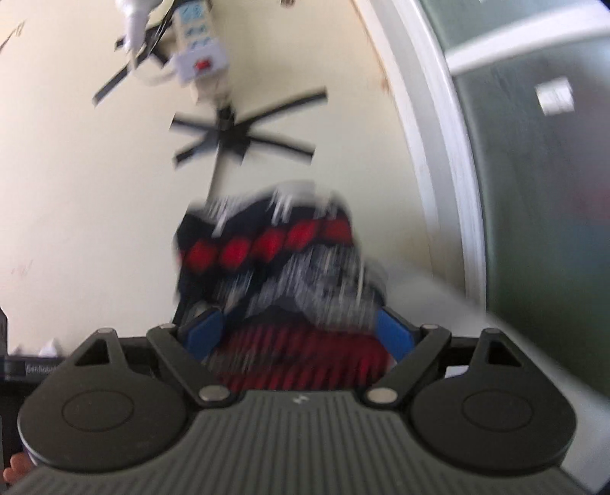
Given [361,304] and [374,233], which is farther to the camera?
[374,233]

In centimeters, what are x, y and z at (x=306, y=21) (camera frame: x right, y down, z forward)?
(0.1, -28.9, 25.7)

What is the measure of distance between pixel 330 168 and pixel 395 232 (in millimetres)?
118

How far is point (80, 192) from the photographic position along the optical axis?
27.3 cm

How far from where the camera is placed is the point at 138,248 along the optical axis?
309 mm

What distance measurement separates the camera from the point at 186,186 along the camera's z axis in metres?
0.299

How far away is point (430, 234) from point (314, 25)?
0.318m

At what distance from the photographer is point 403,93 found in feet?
1.000

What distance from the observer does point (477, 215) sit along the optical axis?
33.7 cm

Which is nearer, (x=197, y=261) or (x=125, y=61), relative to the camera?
(x=197, y=261)

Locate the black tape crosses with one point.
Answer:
[244,130]

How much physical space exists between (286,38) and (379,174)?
0.680 ft

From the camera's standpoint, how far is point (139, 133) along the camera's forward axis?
26.9 cm

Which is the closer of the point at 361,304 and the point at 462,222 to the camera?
the point at 361,304

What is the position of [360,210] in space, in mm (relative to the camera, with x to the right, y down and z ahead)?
(66, -58, 340)

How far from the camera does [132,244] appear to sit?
306mm

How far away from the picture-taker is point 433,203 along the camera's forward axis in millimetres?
353

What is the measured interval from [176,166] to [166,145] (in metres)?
0.029
